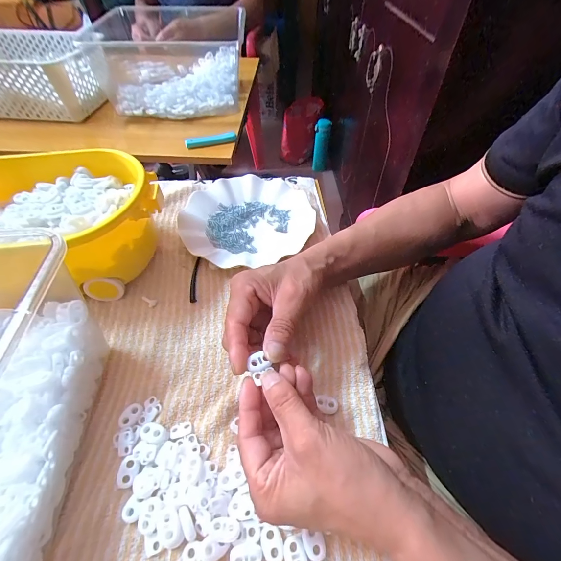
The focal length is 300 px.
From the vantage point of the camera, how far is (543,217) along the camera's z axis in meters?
0.230

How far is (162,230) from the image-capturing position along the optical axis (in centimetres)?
42.7

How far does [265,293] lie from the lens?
26.8cm

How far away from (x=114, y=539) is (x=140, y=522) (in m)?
0.023

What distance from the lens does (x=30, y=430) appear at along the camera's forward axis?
214mm

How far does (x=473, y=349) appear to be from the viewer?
1.174ft

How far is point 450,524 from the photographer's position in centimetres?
17.9

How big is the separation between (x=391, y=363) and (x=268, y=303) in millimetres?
211

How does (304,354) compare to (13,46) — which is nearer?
(304,354)

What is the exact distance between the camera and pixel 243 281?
10.45 inches

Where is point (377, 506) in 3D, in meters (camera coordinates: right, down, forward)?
(0.054, 0.127, 0.169)

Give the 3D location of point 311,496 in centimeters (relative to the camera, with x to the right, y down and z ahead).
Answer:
(1.8, 12.8, 17.8)

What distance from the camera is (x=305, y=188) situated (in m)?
0.491

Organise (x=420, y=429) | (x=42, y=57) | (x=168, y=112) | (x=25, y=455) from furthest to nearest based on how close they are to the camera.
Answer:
(x=42, y=57) → (x=168, y=112) → (x=420, y=429) → (x=25, y=455)

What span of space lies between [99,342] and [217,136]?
0.455 m

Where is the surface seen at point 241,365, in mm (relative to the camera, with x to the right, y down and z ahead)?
(-31, 68, 240)

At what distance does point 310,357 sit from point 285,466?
12.2cm

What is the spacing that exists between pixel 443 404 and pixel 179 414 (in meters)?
0.292

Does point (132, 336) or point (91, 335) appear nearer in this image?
point (91, 335)

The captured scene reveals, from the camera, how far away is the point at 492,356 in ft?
1.134

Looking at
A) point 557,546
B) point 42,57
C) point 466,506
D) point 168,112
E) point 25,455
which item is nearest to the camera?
point 25,455

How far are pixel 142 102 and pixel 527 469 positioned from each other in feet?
2.735

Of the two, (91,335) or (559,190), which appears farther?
(91,335)
